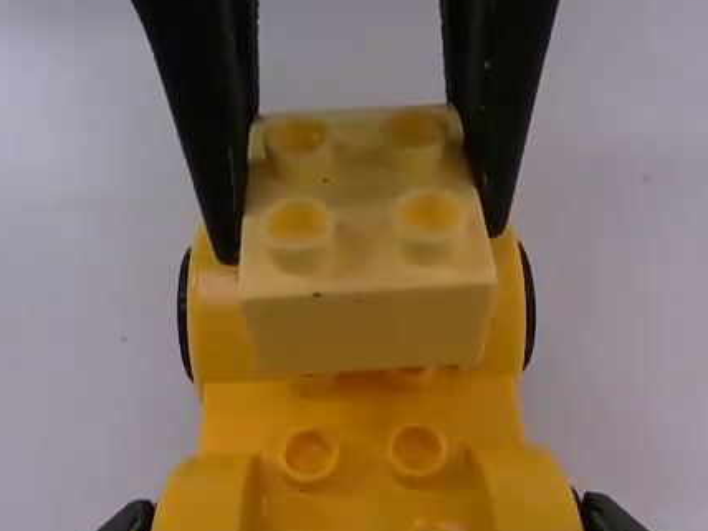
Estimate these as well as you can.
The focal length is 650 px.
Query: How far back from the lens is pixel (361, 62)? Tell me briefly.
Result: Roughly 19.8 cm from the viewpoint.
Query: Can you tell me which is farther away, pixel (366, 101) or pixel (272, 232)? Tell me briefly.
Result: Farther: pixel (366, 101)
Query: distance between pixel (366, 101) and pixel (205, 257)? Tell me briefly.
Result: 9.3 cm or so.
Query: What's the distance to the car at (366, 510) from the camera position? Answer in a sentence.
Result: Its depth is about 9.2 cm.
